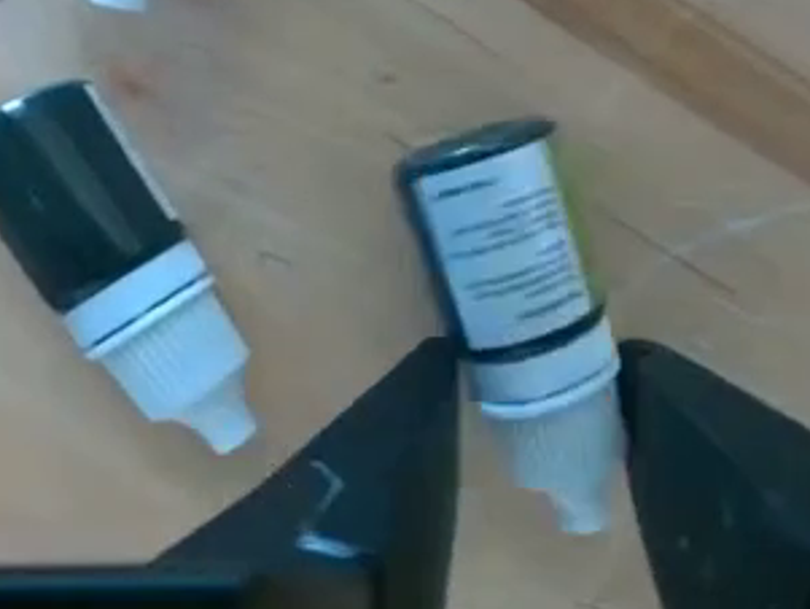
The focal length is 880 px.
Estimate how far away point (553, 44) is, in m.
0.10
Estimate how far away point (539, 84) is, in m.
0.10
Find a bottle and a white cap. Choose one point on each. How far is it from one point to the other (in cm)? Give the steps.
Bottle: pixel (47, 168), depth ≈ 9.8 cm
White cap: pixel (544, 397), depth ≈ 9.3 cm
Gap in the image plane ≈ 6.1 cm
Depth gap = 9.8 − 9.3 = 0.5 cm
Distance = √(gap in the image plane² + depth gap²) = √(6.1² + 0.5²) = 6.1 cm
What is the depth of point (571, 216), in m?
0.09
